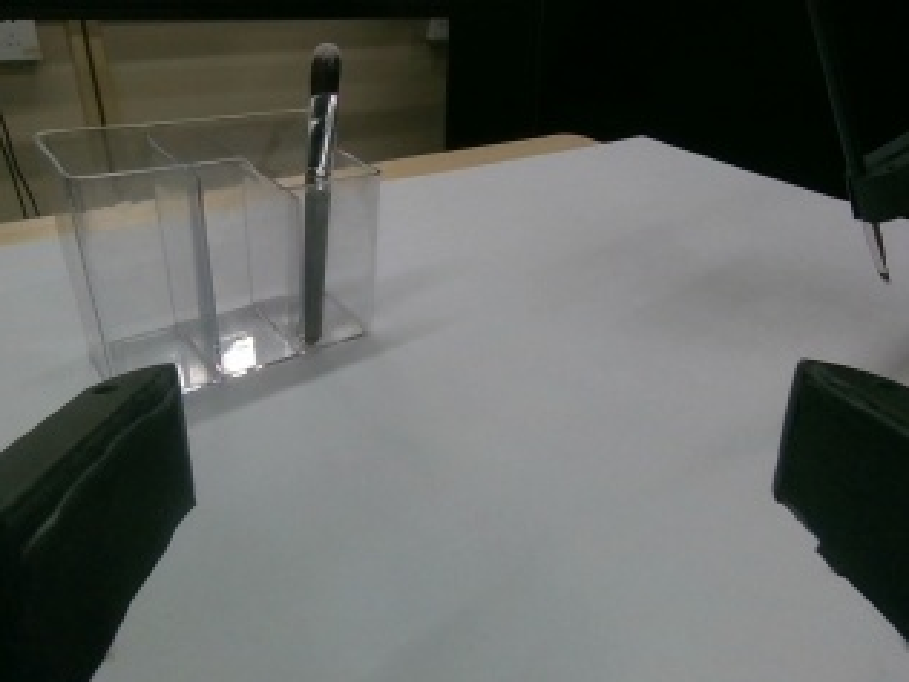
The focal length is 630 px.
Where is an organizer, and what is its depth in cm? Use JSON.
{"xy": [185, 188], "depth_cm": 22.8}
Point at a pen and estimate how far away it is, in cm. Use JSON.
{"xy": [323, 64], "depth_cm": 29.1}
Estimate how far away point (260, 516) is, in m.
0.221
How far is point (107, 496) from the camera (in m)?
0.071
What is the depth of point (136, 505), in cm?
7.7
